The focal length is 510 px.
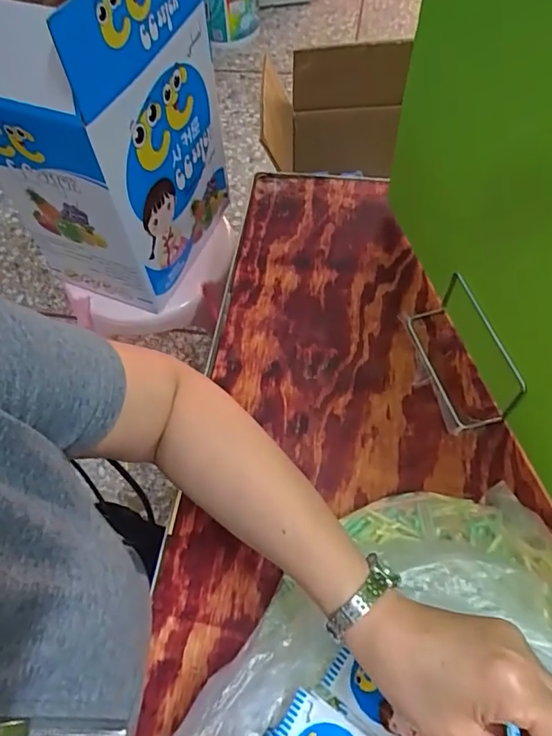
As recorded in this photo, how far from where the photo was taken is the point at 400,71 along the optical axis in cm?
90.7

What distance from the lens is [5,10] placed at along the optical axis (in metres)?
0.50

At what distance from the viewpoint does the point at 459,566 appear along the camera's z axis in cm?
39.8

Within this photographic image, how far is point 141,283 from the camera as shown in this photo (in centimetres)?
82.6

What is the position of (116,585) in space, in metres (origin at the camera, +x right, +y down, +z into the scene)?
(-0.088, 0.119, 0.278)

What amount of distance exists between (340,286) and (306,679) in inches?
16.92

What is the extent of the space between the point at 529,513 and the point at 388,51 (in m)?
0.78

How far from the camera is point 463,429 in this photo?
55.4cm

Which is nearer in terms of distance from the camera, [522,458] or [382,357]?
[522,458]

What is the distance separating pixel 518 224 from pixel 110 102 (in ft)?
1.65

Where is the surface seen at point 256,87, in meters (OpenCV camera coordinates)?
(-0.078, -1.086, 1.929)

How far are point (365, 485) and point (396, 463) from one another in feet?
0.13

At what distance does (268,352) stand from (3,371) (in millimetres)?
380

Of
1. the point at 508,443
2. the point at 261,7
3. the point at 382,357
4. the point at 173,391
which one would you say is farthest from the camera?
the point at 261,7

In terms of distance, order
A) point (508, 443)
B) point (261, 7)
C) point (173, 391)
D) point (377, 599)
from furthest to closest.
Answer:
point (261, 7) → point (508, 443) → point (173, 391) → point (377, 599)

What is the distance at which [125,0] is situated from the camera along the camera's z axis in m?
0.56

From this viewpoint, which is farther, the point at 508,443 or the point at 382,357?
the point at 382,357

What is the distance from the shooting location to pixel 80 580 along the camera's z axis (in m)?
0.26

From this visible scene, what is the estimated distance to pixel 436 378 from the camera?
0.58 meters

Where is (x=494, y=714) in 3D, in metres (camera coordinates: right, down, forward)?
(0.106, 0.168, 0.258)

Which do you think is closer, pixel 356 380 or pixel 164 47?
pixel 356 380

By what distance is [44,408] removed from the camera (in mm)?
272

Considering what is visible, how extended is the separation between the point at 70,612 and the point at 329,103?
1.00 meters
